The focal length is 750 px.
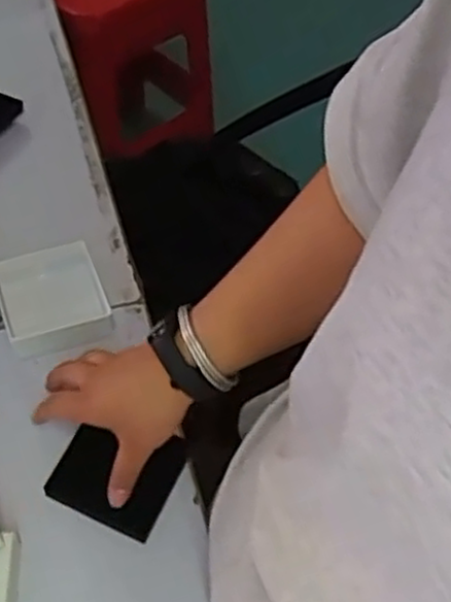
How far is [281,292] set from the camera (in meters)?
0.48

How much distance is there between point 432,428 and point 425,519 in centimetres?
2.6

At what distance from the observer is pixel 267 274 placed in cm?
48.2

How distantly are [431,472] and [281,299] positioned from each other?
278mm

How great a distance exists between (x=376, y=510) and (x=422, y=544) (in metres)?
0.02

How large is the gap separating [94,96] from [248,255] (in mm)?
1144

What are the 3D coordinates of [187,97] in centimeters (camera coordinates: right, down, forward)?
(-10.1, -48.2, 184.6)

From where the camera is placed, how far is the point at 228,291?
0.49m

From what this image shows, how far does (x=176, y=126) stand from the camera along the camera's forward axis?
174.2 cm

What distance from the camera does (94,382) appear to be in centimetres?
52.0

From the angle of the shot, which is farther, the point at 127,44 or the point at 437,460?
the point at 127,44

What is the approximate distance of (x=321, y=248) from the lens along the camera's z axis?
0.48 m

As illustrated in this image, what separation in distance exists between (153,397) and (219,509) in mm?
88

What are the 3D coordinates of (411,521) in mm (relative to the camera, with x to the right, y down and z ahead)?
(51, 63, 220)

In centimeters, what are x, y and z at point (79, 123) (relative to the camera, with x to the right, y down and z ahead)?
(-16.2, -19.3, 81.9)

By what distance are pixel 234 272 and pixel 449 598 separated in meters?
0.30

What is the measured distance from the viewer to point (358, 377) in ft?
0.78

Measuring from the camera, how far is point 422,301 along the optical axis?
219 mm

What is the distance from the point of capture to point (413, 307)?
0.22m
